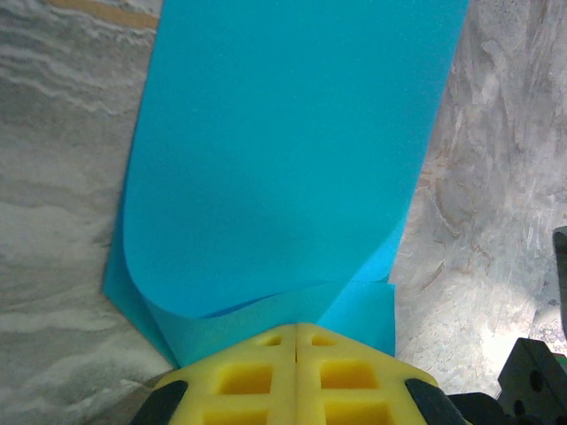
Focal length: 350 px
### Compute the depth of the spot at pixel (407, 165) in camera coordinates. Report lengths in cm. No need to be exact.
12 centimeters.

### depth of the paper at (292, 150)
Report lengths in cm. No need to be exact.
8 centimeters.

### Give the depth of the spot at pixel (244, 174) relative to the camera. Report lengths in cm. No need to be exact.
7 centimeters.

### From where this photo was taken, how far away is the spot at pixel (174, 195) in cm? No need to be exact.
6 centimeters.

### Any idea how far the paper at (292, 150) is from the spot at pixel (174, 195) in cm? No need to be exact.
3 centimeters.

